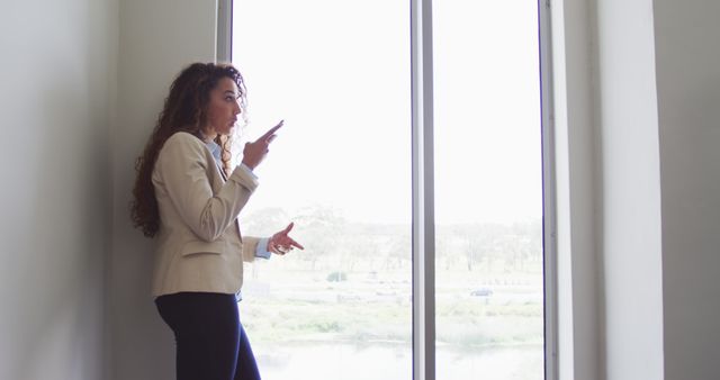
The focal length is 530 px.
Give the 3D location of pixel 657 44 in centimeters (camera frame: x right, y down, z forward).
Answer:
(103, -50, 184)

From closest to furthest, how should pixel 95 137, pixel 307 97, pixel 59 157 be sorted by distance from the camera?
pixel 59 157 → pixel 95 137 → pixel 307 97

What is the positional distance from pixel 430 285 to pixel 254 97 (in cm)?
101

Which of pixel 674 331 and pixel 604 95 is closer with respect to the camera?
pixel 674 331

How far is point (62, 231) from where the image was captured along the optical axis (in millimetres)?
1426

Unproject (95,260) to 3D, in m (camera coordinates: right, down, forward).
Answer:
(-0.83, 0.22, 1.67)

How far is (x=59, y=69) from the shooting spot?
4.69 ft

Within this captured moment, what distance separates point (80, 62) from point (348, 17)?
1039 millimetres

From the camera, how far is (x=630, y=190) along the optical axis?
1970mm

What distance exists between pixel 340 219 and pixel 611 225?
1.06 meters

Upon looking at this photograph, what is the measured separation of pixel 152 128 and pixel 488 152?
1328 millimetres

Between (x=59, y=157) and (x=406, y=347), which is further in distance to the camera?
(x=406, y=347)

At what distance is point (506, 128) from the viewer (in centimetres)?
226

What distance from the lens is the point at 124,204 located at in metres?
1.81

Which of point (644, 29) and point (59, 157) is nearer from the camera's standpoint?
point (59, 157)

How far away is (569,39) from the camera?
217cm

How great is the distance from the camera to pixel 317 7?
2.16 m

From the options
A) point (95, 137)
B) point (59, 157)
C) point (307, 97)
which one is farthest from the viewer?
point (307, 97)

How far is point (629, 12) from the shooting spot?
6.53ft

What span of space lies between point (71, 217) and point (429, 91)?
53.8 inches

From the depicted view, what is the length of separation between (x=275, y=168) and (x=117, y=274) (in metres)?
0.67

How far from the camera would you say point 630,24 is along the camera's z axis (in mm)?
1980

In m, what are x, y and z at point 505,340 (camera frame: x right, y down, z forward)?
(0.60, 0.62, 2.22)
